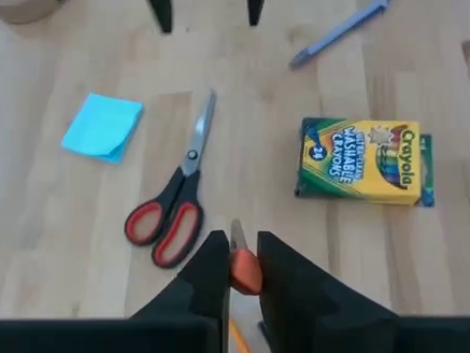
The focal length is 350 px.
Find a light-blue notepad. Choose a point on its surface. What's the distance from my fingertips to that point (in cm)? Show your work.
Where the fingertips would meet: pixel (244, 249), depth ≈ 11.0 cm
Light-blue notepad: pixel (103, 125), depth ≈ 39.9 cm
Forward = object depth - fingertip depth = 39.9 - 11.0 = 28.9 cm
Right of the fingertips ≈ -13.4 cm
Down from the fingertips ≈ -9.1 cm
Straight-line distance = √(forward² + right² + down²) = √(28.9² + (-13.4)² + (-9.1)²) = 33.1 cm
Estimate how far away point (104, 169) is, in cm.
38.6
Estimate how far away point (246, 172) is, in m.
0.349
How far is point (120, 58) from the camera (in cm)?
44.0
